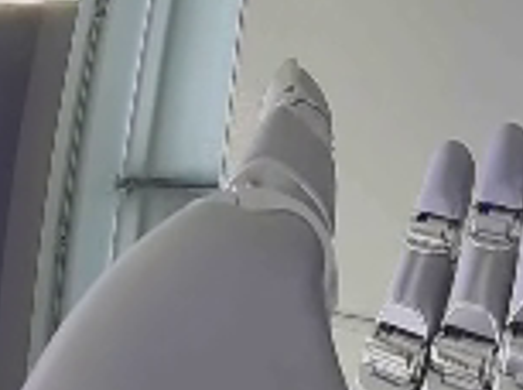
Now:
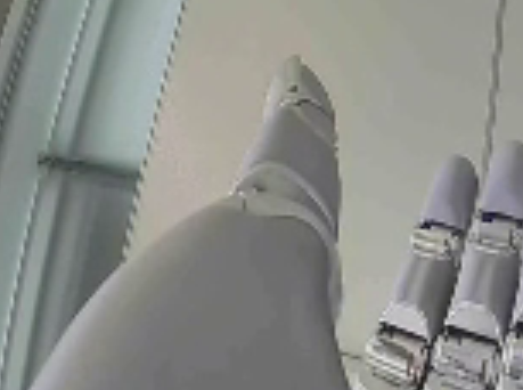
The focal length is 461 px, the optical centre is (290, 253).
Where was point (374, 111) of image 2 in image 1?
[456, 75]
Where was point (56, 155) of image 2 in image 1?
[132, 176]
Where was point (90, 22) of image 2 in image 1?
[152, 39]
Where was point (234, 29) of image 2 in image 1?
[300, 17]
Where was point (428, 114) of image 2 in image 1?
[514, 69]
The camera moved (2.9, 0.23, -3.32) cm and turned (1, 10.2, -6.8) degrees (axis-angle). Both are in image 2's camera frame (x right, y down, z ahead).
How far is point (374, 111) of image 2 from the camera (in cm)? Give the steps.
Match in image 1: (456, 75)
Lens distortion: too large to triangulate
Depth by eye ≈ 99.9 cm
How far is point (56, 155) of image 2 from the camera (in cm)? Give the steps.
Match in image 1: (132, 176)
Lens distortion: too large to triangulate
Depth by eye ≈ 186.7 cm
